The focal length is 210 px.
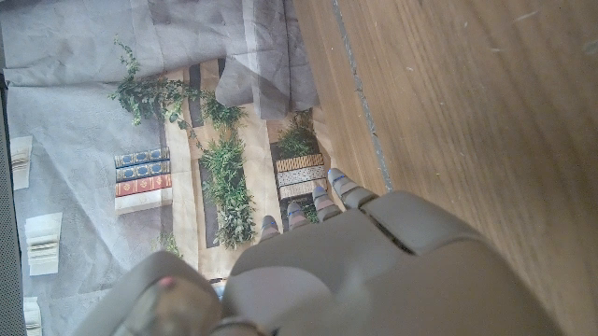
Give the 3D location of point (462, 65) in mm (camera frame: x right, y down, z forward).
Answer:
(99, -58, 123)

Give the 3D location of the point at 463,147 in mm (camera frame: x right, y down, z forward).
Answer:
(111, -16, 137)

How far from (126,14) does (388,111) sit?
0.77 m

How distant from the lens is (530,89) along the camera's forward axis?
0.09m

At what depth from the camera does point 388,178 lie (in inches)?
10.24

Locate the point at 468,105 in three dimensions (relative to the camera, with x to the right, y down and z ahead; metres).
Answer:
(0.105, -0.038, 0.126)

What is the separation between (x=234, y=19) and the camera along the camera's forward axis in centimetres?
58.1

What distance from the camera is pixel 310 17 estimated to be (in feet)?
1.41

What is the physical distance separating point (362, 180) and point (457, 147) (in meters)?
0.22

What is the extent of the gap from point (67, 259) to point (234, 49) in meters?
0.63

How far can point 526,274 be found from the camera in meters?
0.12

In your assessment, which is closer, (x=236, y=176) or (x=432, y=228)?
(x=432, y=228)

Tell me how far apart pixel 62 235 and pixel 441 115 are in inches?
30.35

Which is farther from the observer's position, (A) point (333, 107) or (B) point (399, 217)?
(A) point (333, 107)

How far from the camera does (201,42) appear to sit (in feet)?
1.95

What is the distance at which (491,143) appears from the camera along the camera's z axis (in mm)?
118

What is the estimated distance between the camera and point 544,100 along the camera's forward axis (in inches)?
3.53

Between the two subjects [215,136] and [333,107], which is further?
[215,136]

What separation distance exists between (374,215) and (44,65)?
3.047 feet

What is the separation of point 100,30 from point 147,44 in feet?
0.44

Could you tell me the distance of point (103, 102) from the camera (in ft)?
1.78

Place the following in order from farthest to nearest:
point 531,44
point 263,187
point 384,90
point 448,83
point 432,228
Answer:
point 263,187 → point 384,90 → point 448,83 → point 531,44 → point 432,228

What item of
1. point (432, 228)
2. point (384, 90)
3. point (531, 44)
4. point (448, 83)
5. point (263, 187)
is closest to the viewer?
point (432, 228)
